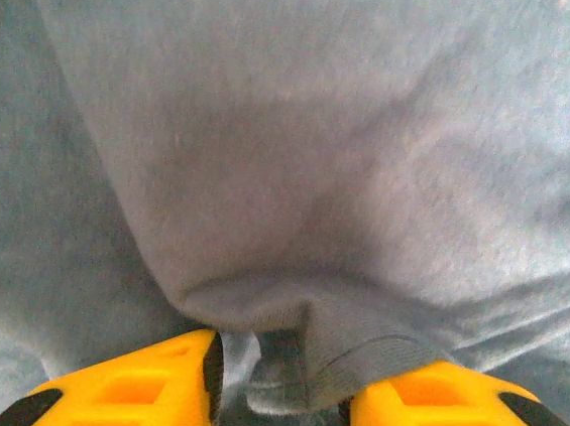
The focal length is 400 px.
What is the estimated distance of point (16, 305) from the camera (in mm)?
97

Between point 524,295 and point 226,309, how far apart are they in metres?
0.084

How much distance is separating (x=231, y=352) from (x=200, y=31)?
8.0cm

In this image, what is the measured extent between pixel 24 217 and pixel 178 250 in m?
0.040

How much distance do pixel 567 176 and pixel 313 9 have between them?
77 millimetres

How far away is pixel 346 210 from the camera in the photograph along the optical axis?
9.9 cm

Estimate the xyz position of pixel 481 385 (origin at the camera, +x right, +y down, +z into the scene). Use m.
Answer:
(0.033, 0.029, 0.068)

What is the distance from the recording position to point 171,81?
84 mm

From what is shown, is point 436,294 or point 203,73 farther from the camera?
point 436,294

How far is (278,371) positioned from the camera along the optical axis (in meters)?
0.099

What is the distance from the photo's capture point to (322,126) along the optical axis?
0.300 ft

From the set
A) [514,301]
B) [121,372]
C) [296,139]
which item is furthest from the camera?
[514,301]

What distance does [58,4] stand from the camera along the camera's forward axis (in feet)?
0.263

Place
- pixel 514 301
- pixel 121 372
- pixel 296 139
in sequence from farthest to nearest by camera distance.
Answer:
pixel 514 301 > pixel 296 139 > pixel 121 372

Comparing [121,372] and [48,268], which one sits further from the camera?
[48,268]

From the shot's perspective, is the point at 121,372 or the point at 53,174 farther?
the point at 53,174

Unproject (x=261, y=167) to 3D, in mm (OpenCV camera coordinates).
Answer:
(-5, -11, 93)

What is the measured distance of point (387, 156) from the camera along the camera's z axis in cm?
9.7

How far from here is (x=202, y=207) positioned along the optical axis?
0.093 metres

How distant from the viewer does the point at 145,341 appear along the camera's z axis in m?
0.101

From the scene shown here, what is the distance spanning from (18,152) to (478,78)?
0.361 ft

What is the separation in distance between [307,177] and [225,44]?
1.36 inches

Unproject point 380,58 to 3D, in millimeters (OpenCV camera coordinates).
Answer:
(21, -35, 89)
